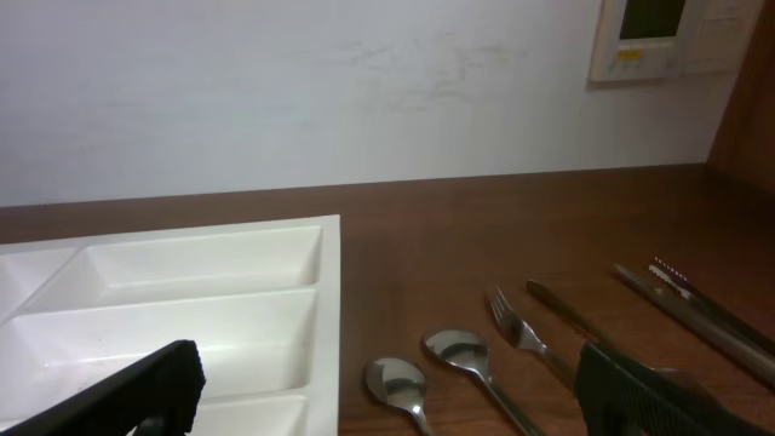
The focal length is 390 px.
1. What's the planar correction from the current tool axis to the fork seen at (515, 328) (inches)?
right by 4.3 inches, then down by 6.0 inches
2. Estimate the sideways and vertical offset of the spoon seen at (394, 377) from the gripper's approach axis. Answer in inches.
right by 0.3 inches, then down by 6.4 inches
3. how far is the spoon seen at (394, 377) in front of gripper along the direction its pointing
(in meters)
0.148 meters
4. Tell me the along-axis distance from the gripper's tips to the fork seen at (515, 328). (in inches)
7.5 inches
